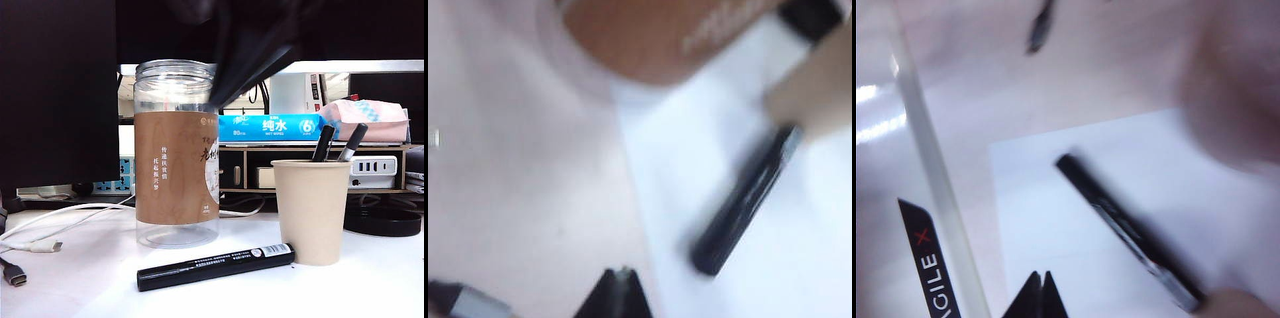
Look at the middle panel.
Q: Find the distance between the marker at (741, 199) and the camera. Say it as you would aloud.
A: Eleven inches
